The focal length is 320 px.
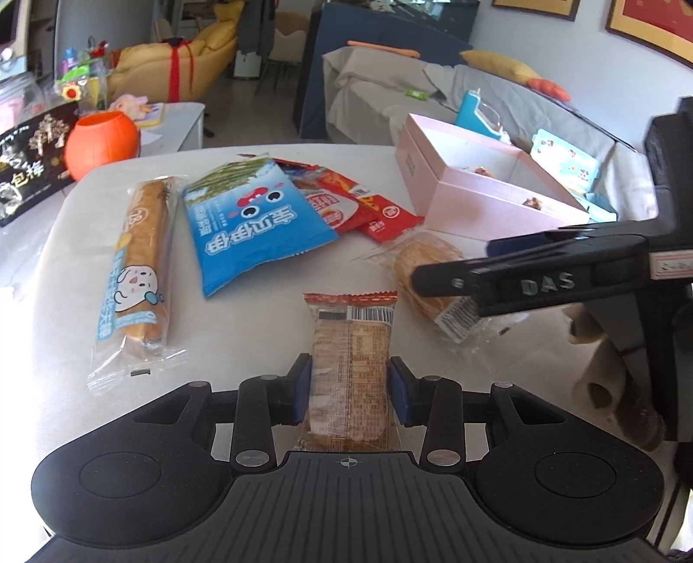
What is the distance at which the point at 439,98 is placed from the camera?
1533 millimetres

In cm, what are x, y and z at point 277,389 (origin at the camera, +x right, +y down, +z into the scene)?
(-2.2, 3.3, 9.8)

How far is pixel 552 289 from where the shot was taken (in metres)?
0.119

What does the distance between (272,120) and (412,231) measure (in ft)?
7.228

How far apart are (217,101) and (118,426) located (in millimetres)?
2975

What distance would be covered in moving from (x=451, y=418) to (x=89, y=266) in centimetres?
24.7

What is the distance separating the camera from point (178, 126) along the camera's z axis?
2.369 ft

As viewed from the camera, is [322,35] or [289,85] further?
[289,85]

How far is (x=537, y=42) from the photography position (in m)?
1.137

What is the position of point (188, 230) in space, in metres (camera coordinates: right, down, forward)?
(-0.126, -0.044, 0.232)

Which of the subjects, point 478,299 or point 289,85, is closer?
point 478,299

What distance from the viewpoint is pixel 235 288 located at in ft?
0.656

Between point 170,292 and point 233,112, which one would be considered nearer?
point 170,292

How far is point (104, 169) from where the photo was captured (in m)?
0.282

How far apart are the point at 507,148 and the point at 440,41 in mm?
1703

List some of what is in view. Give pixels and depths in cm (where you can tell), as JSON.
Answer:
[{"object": "blue snack bag", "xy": [251, 217], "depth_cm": 21.7}, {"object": "sofa", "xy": [433, 91], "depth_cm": 152.0}, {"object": "white table", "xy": [65, 269]}, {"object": "long biscuit stick pack", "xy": [143, 260], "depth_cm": 15.8}, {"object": "brown biscuit packet", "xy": [351, 347], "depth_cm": 14.8}]

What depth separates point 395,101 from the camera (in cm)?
118.5

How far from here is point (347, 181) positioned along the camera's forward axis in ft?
1.044
